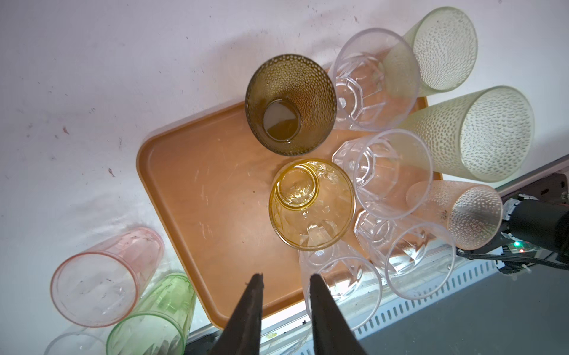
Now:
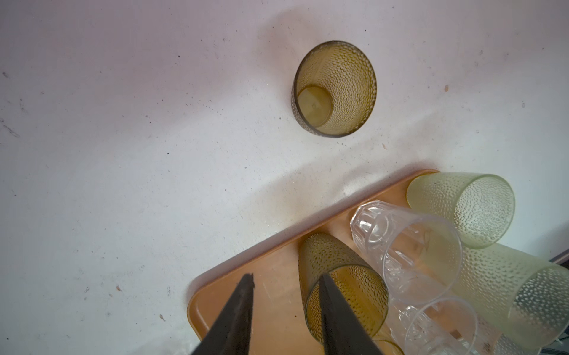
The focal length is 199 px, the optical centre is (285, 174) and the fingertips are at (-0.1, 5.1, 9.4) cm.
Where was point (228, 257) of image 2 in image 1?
[186, 115]
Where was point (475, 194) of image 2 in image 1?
[434, 30]
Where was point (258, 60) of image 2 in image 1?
out of view
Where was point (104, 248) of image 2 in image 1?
[52, 81]
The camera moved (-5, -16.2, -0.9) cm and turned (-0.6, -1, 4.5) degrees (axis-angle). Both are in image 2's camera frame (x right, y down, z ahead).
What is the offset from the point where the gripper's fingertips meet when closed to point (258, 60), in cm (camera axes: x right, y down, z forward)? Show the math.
Same point in image 1: out of view, so can't triangulate
Depth by eye ≈ 22.7 cm
Right of the camera ≈ -3.2 cm
Down from the camera ≈ -12.2 cm
Offset = (right, down, depth) - fingertips = (-3.2, -12.2, 22.7) - (-0.1, 5.1, 9.4) = (-3.1, -17.3, 13.3) cm
Would closing now pinch that exact spot? no
